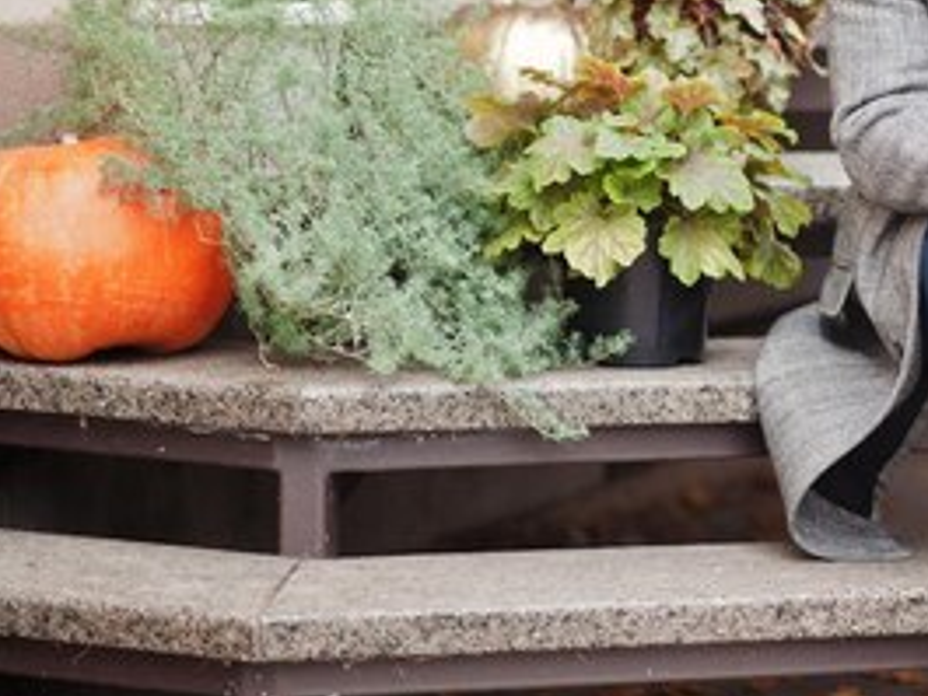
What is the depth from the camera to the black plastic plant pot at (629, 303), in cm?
504.3
